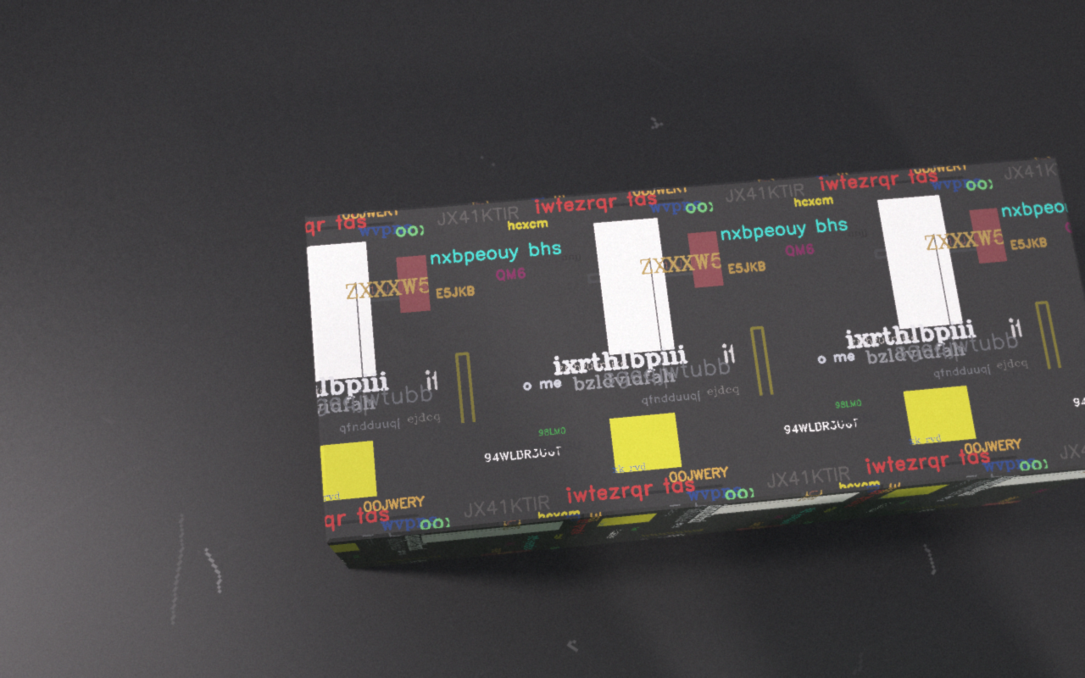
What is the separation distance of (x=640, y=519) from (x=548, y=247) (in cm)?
6.8

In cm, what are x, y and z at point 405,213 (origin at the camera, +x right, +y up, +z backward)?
(-3.2, 3.0, -32.9)

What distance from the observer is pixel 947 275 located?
1.092ft

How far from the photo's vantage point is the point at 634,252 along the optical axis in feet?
1.083

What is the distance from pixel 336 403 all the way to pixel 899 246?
0.455 ft

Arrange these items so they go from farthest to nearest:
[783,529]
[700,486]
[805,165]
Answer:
[805,165] → [783,529] → [700,486]

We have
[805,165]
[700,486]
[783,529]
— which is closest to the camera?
[700,486]

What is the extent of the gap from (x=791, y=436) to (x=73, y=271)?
0.204m

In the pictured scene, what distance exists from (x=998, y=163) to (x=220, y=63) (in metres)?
0.219

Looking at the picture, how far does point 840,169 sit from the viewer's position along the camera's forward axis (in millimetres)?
409

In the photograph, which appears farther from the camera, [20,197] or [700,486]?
[20,197]

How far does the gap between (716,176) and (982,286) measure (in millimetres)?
97

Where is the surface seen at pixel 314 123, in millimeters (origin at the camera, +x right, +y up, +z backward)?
(-66, 62, -403)

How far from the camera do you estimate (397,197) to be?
39.9 centimetres

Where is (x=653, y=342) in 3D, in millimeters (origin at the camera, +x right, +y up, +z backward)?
(26, -1, -325)

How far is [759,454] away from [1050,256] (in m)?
0.088

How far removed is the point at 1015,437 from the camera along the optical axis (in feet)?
1.062

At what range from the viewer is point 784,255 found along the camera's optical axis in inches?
13.07

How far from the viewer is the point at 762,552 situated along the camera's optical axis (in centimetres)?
37.9

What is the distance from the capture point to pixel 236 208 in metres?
0.395

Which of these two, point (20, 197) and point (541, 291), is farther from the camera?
point (20, 197)

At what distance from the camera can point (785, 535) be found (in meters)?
0.381

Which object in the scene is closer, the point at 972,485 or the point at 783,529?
the point at 972,485
